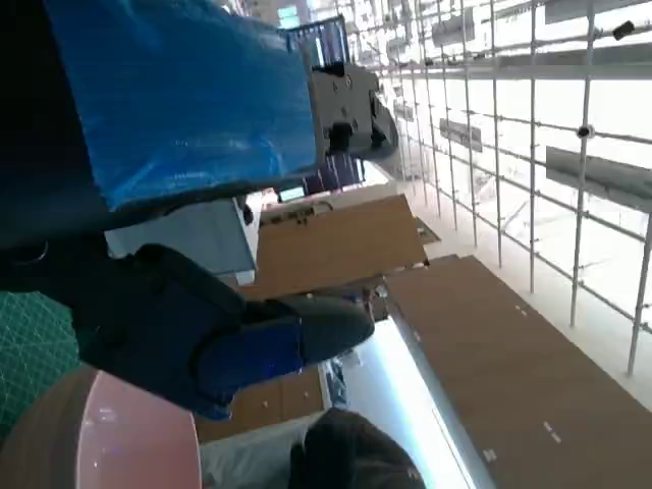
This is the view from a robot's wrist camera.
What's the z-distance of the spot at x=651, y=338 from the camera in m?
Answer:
2.42 m
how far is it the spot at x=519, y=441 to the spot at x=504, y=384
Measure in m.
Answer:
0.35 m
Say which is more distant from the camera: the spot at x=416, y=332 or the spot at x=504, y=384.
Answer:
The spot at x=416, y=332
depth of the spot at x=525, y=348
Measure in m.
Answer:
2.33 m
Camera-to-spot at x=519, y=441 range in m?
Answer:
1.85 m
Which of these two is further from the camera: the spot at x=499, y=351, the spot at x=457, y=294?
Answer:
The spot at x=457, y=294
